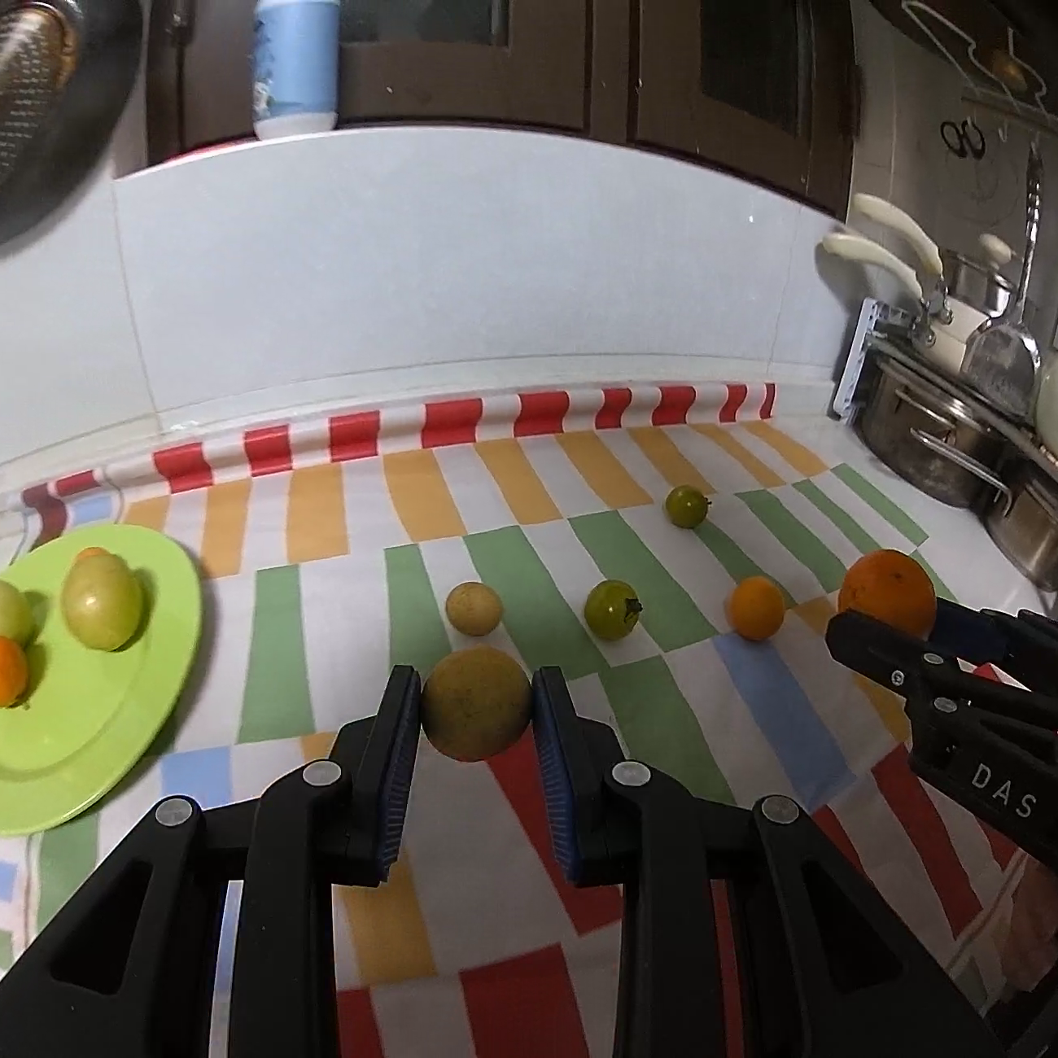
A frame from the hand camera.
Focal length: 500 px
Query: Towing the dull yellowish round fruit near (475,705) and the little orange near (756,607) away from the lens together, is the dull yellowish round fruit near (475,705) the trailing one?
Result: Yes.
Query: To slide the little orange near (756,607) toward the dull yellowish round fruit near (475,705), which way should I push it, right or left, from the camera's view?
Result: Left.
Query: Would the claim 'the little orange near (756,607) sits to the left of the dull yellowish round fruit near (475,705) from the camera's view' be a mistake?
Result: Yes.
